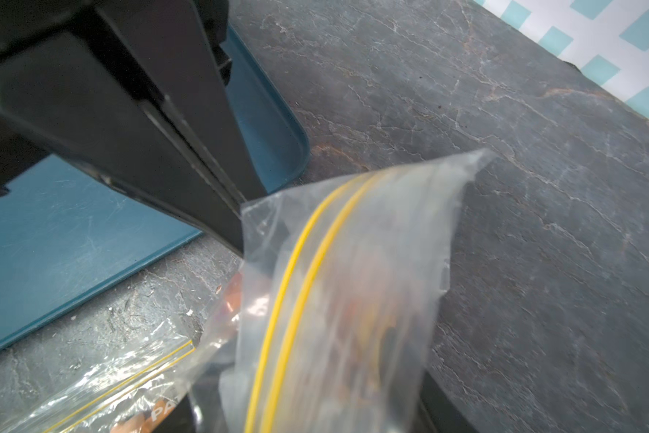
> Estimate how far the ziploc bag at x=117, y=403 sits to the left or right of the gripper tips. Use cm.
Left by 12.8 cm
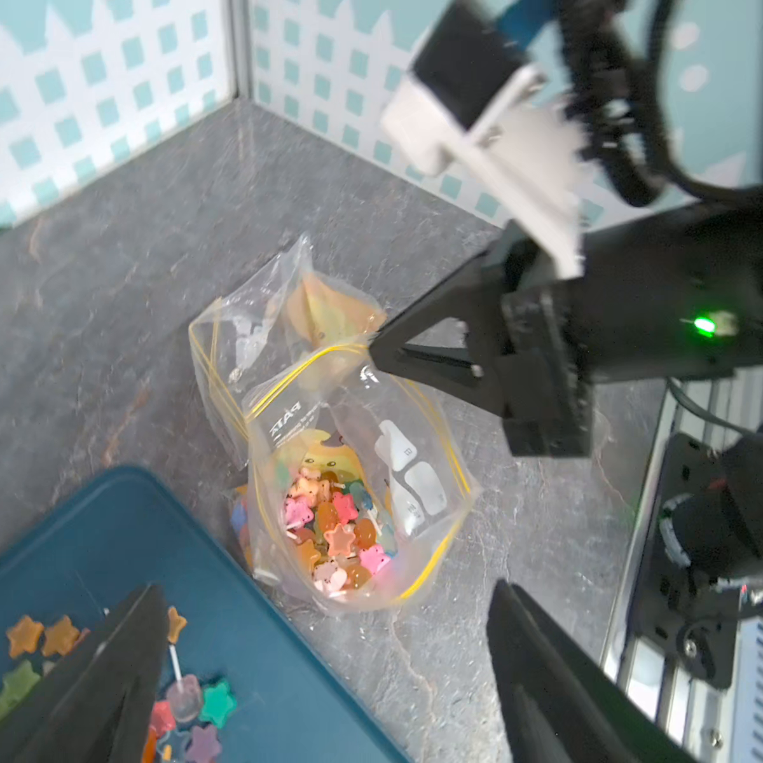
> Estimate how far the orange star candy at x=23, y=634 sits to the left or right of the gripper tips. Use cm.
Left by 20.4 cm
